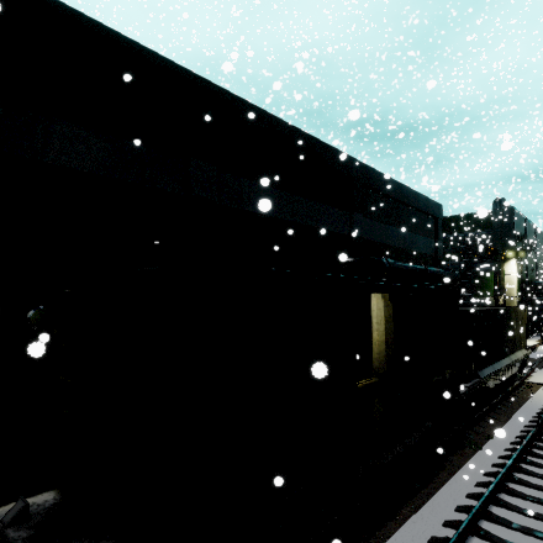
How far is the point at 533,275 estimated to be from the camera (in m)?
55.2

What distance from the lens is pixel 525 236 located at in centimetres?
5094

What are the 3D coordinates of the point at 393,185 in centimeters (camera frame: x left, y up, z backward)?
(-637, 449, -2119)

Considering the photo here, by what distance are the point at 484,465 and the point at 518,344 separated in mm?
13775

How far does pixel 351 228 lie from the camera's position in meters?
17.9

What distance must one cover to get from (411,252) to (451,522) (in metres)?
17.5

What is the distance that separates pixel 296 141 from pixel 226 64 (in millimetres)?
10533

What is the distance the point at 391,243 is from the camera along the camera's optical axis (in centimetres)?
2137

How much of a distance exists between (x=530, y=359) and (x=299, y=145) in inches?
1091

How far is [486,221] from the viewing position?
4678 cm

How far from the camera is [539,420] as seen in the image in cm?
1381

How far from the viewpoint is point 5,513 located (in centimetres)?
516

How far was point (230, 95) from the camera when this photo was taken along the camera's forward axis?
12.4 m

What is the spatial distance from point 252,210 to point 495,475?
1010 cm

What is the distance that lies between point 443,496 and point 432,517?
1118 millimetres

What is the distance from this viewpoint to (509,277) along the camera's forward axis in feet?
147

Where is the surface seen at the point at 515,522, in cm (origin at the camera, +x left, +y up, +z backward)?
(-489, -504, -780)

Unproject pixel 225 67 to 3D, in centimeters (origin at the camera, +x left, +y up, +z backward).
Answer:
(55, 239, -475)
